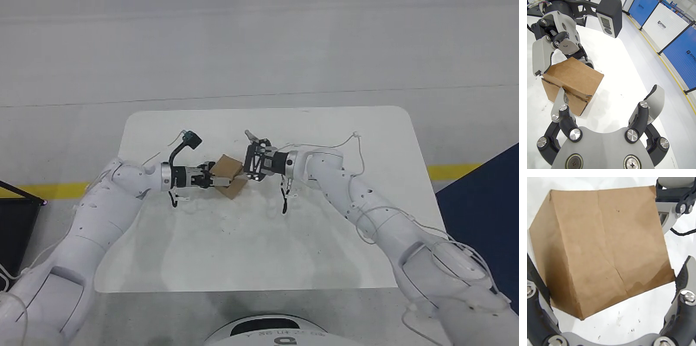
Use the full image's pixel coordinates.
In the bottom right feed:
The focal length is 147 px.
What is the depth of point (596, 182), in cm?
23.4
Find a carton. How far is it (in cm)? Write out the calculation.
Location: (603, 247)
Endpoints: (587, 191), (613, 304)
Span in the image = √((613 − 587)² + (304 − 191)²) = 116 px
Physical span ≈ 7.6 cm
Distance = focal length × physical span / span in the image = 147 × 7.6 / 116 = 9.6 cm
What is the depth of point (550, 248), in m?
0.10
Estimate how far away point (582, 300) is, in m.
0.09
